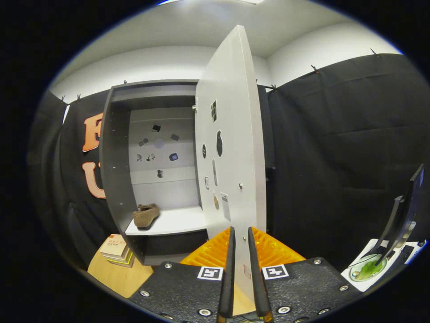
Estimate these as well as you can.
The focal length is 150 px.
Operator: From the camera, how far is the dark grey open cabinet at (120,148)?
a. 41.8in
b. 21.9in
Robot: b
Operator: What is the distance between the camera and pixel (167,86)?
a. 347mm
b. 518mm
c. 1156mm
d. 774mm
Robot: b
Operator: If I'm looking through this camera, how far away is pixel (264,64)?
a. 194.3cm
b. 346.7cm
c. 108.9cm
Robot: c
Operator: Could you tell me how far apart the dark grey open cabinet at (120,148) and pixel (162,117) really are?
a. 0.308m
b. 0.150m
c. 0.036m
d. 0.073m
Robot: a
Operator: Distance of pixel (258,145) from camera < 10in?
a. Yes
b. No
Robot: a
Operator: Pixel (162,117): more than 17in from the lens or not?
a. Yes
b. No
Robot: a
